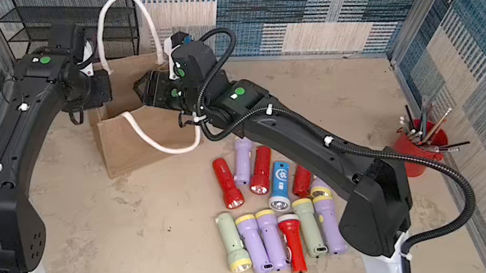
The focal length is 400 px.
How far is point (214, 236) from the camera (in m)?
0.88
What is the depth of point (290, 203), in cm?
90.7
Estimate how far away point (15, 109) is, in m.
0.55
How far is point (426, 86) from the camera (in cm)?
113.0
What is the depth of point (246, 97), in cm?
61.9
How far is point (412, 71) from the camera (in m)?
1.20
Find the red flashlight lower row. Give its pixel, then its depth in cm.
(289, 224), 87.2 cm
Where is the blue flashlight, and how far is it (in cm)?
(280, 202), 90.7 cm
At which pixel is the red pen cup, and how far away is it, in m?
(440, 136), 0.927 m
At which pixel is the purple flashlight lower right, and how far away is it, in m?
(267, 220), 0.878 m
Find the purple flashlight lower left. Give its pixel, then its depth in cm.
(248, 225), 87.3 cm
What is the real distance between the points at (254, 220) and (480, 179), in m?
0.54
